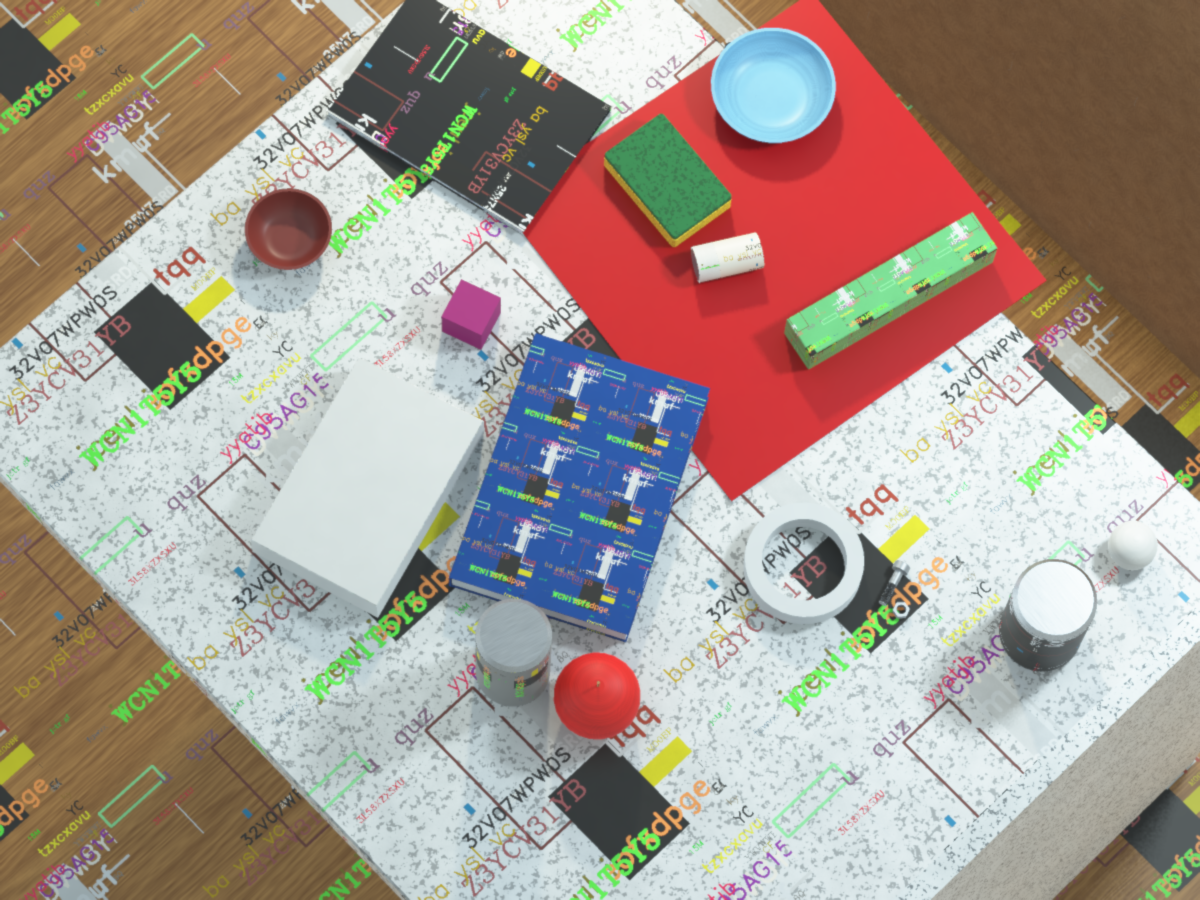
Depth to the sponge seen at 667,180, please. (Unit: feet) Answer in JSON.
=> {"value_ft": 12.7}
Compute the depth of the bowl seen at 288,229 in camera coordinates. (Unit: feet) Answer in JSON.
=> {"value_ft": 12.7}
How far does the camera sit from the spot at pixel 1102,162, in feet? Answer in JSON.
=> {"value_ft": 14.2}
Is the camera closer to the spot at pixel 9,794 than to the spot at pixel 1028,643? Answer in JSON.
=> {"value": false}
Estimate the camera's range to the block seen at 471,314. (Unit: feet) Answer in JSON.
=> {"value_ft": 12.5}
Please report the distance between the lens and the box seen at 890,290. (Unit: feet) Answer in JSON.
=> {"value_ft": 12.5}
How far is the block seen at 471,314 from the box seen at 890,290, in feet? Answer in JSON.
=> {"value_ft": 1.2}
